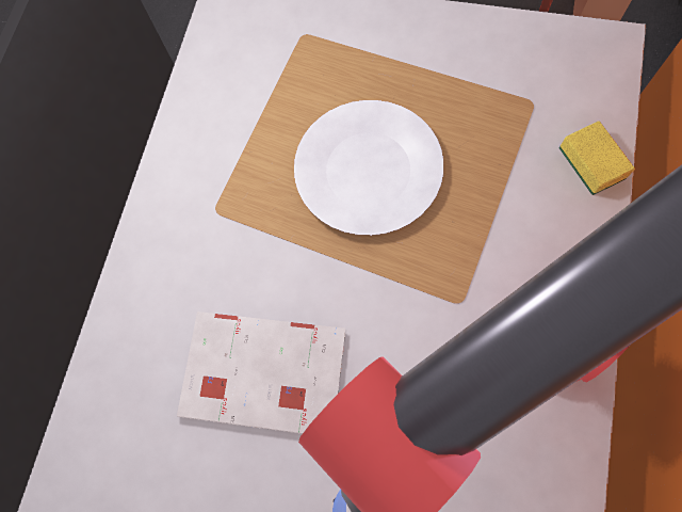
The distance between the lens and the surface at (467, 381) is 40.1 cm.
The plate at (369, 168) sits 92.8 cm from the camera.
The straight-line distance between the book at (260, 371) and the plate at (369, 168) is 35.4 cm.
